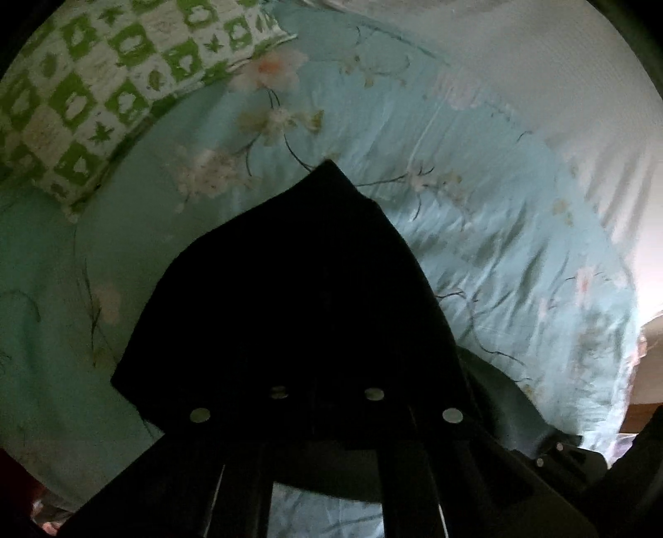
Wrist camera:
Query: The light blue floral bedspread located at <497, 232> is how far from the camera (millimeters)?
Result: Approx. 246 millimeters.
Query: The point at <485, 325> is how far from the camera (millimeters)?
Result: Approx. 232 millimeters.
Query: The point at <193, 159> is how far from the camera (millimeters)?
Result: Approx. 189 millimeters.
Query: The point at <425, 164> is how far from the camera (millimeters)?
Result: Approx. 240 millimeters.
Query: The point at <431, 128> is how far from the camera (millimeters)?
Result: Approx. 245 millimeters.
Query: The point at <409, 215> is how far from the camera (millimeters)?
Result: Approx. 229 millimeters.
